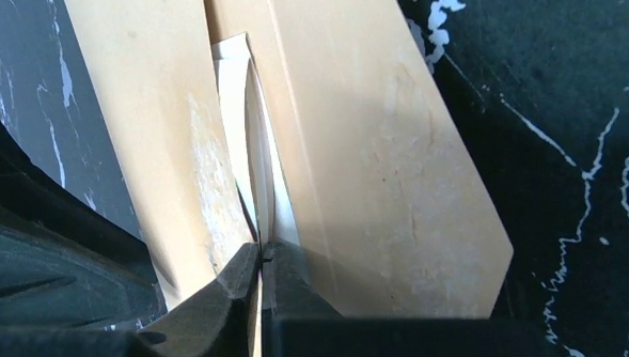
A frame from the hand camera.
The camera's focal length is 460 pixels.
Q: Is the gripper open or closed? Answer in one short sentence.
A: The gripper looks closed, with its tips together.
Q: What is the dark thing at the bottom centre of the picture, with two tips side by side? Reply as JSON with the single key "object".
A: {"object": "gripper fingers"}
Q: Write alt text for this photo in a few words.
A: Black gripper at a tan folded item on dark marbled surface
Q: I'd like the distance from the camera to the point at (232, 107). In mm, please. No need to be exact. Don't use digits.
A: one hundred thirty-four millimetres
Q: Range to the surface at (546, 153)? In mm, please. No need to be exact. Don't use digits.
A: eighty-eight millimetres
